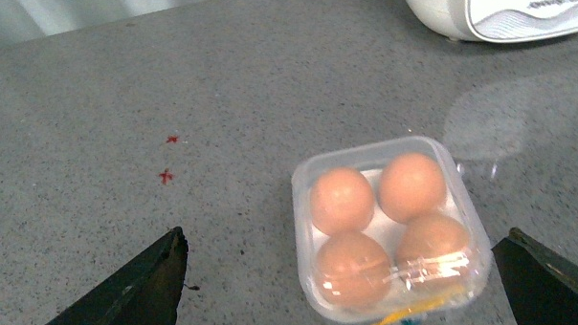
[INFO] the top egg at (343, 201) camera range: 0.222 m
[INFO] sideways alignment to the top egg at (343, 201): Right 0.013 m
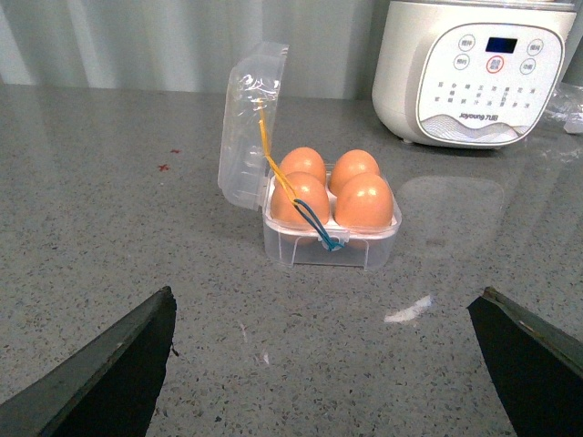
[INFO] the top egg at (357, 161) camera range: 0.288 m
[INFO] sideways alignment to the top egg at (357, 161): Right 0.044 m
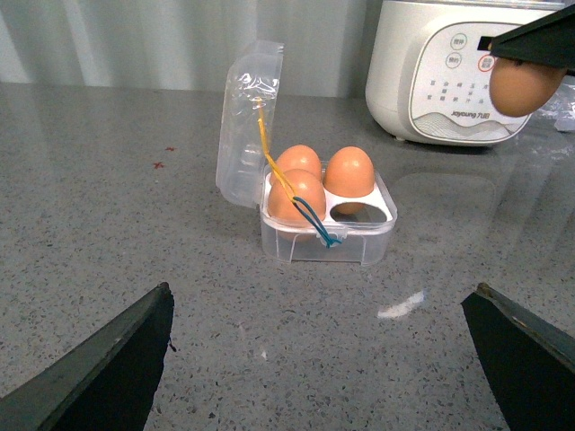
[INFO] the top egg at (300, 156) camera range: 0.285 m
